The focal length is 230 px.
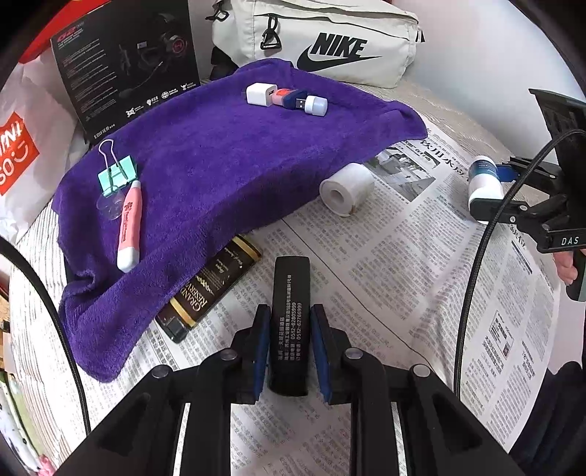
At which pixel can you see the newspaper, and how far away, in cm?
(421, 256), 14.3 cm

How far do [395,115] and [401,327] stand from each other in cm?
19.8

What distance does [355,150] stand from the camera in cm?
16.4

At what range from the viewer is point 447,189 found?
17.8cm

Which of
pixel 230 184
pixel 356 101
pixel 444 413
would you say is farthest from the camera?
pixel 356 101

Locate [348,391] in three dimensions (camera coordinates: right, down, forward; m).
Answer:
(0.020, 0.047, 0.065)

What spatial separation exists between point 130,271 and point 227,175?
4.31 inches

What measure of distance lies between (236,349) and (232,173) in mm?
140

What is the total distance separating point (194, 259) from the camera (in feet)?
0.389

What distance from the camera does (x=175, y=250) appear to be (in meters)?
0.108

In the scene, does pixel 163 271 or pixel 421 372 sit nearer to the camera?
pixel 421 372

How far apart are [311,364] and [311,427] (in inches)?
1.46

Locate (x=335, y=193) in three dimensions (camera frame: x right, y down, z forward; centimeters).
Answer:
(3.1, -4.2, 14.8)

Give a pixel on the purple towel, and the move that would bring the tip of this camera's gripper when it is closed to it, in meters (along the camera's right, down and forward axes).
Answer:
[219,165], offset (-0.060, -0.112, 0.047)

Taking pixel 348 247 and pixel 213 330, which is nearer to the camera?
pixel 213 330

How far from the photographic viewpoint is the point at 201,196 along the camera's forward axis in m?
0.161

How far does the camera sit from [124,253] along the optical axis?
12.5 cm

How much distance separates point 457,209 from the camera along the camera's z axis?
0.165 metres

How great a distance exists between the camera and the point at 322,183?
14.7 cm
